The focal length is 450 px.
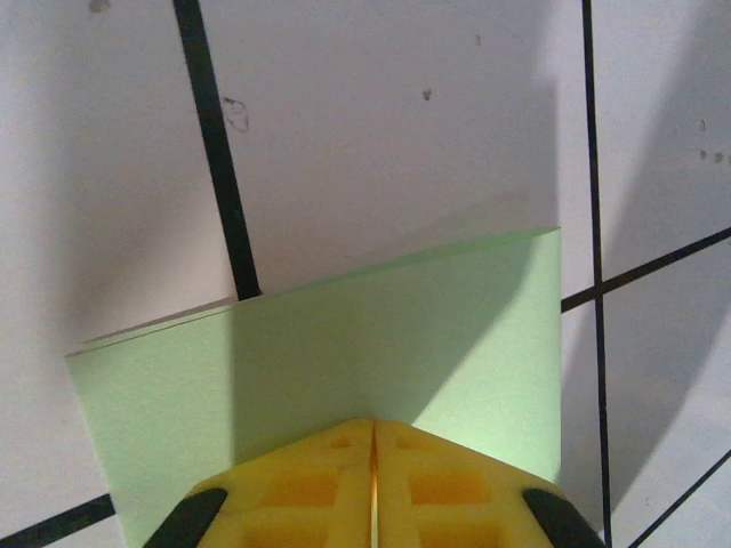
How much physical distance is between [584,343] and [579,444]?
0.105 ft

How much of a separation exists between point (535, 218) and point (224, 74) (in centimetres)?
7.9

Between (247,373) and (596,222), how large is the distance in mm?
104

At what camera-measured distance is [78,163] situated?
6.3 centimetres

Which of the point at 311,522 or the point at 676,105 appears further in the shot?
the point at 676,105

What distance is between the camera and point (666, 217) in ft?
0.48

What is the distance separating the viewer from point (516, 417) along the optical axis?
0.11 m

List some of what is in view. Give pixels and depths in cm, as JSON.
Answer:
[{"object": "tiled table", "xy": [377, 114], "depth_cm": 8.6}]

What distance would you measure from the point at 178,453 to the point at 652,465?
6.51 inches

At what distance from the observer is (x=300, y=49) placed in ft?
0.25

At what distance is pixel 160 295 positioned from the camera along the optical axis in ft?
0.23

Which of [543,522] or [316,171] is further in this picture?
[316,171]

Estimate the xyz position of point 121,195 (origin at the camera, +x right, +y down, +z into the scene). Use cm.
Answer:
(-3.6, -1.2, 6.6)

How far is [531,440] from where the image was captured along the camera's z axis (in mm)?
119

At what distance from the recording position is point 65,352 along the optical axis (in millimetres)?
65

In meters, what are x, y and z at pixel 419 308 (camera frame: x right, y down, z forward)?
(0.012, 0.007, 0.095)

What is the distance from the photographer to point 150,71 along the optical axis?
66 mm
